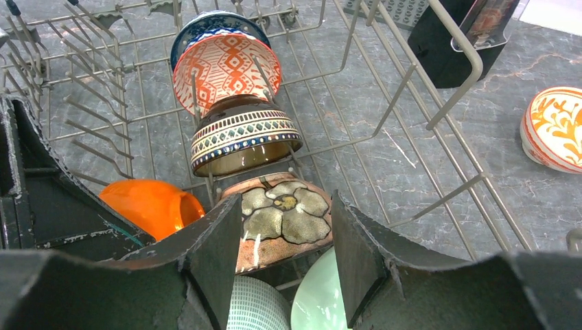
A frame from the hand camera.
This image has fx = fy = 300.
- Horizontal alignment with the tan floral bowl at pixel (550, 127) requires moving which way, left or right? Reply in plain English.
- From what I can see, right.
